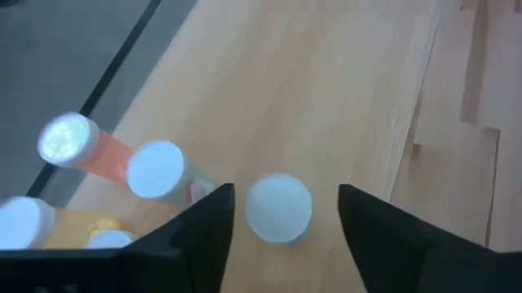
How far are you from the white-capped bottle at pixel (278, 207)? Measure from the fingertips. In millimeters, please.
11 mm
